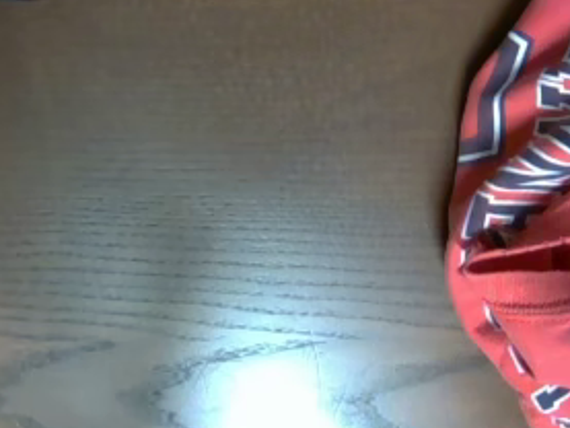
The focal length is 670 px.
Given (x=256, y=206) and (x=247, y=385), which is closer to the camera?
(x=256, y=206)

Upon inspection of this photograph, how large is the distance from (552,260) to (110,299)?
206 mm

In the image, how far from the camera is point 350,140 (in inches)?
12.48

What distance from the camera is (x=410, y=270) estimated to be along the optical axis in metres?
0.337

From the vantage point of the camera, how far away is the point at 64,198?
1.025 feet

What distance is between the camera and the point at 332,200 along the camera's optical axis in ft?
1.063

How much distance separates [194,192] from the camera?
0.317m

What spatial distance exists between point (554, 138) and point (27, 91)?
23.0cm

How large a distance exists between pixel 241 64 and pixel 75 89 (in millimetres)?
77

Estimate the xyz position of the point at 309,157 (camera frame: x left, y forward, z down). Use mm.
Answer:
(-10, 317, -26)

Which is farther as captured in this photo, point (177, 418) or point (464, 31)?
point (177, 418)

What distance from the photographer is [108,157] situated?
0.309 m

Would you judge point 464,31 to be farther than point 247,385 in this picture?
No

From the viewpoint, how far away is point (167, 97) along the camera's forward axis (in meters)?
0.304

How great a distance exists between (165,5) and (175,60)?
2.4cm

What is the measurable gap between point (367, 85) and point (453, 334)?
0.130 metres

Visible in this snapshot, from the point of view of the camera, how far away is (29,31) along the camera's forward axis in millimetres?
290

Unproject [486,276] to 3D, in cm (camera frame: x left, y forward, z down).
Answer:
(-8.7, 31.9, 2.8)

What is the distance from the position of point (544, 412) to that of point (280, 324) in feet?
0.428

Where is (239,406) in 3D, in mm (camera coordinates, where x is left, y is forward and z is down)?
(25, 351, 101)

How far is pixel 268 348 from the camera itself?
1.124 ft
